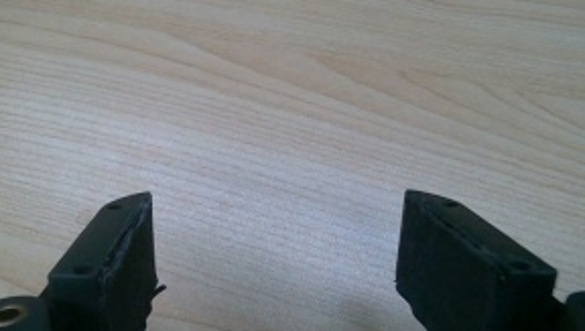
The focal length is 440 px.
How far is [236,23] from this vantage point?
0.183 meters

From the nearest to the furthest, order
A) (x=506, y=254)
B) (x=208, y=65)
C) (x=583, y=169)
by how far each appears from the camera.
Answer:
1. (x=506, y=254)
2. (x=583, y=169)
3. (x=208, y=65)

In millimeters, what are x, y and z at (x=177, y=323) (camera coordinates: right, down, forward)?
(-32, 44, 118)

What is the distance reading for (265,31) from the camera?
7.13 inches

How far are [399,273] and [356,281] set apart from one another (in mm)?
12

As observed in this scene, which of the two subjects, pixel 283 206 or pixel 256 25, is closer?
pixel 283 206

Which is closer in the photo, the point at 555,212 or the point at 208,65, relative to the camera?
the point at 555,212

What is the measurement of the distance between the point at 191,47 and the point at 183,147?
0.158 ft

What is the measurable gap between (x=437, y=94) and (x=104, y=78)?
0.124 meters

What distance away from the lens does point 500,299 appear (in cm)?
7.0

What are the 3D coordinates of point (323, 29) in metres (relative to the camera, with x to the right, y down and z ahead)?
(0.012, -0.054, 0.182)

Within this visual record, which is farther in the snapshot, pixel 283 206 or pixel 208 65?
pixel 208 65

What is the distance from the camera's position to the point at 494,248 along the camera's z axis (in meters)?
0.075

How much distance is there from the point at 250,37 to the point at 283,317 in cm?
11.1

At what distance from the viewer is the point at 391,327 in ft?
0.396

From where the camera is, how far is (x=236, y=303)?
4.80 inches

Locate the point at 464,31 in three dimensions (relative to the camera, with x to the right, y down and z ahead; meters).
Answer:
(0.065, -0.051, 0.182)

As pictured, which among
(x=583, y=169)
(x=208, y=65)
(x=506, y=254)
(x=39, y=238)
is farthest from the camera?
(x=208, y=65)

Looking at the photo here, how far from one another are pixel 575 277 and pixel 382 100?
0.258 ft

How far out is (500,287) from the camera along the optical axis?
0.070m

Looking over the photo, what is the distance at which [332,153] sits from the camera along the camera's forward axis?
151 millimetres

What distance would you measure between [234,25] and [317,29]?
34 mm

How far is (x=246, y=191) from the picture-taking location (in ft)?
0.464
